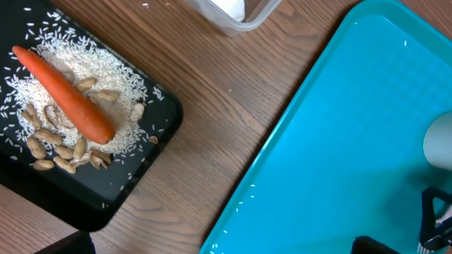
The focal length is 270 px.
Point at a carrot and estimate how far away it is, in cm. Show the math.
Location: (65, 94)
Endpoints: (24, 48), (109, 141)
Apparent size = sqrt((109 - 24)^2 + (141 - 48)^2) = 126 px
Actual size ≈ 13.1 cm
Depth = focal length * actual size / apparent size = 270 * 13.1 / 126 = 28.1 cm
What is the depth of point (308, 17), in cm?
30.9
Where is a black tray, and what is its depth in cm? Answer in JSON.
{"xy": [26, 184], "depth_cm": 30.4}
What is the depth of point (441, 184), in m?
0.37
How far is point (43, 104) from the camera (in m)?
0.30
